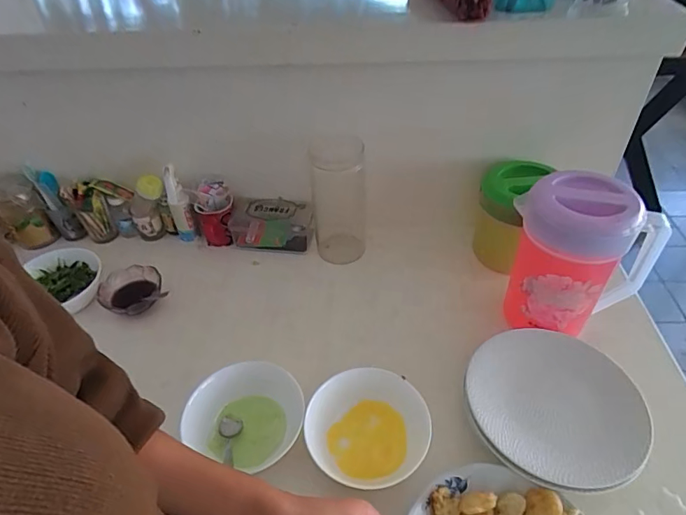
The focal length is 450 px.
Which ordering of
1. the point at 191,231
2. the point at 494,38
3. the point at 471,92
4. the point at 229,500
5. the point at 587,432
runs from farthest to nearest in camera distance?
the point at 191,231 > the point at 471,92 > the point at 494,38 > the point at 587,432 > the point at 229,500

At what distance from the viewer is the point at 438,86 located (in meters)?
0.763

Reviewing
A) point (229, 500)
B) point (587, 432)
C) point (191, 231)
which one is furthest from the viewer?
point (191, 231)

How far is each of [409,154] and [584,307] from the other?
41.0 centimetres

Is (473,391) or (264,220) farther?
(264,220)

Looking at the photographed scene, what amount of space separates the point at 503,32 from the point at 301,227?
0.450 metres

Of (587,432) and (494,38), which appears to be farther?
(494,38)

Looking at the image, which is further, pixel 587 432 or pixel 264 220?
pixel 264 220

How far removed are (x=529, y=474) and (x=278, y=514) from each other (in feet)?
0.918

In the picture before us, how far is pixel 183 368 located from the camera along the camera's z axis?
2.231ft

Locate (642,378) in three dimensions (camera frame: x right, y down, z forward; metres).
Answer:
(0.430, 0.175, 0.651)

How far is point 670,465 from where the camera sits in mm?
548

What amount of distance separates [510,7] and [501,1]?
0.101ft

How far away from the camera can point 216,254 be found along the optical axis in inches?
33.82

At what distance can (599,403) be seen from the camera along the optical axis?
0.533 m

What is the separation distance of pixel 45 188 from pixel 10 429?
791mm

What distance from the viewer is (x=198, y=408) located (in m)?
0.594

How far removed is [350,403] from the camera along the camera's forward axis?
22.81 inches

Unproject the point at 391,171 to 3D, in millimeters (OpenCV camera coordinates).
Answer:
(95, -166, 876)

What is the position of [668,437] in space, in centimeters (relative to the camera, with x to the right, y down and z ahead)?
(41.9, 23.2, 58.4)

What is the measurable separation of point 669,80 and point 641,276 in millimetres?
1645

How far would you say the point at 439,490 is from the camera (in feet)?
1.591

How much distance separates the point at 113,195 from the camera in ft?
2.773
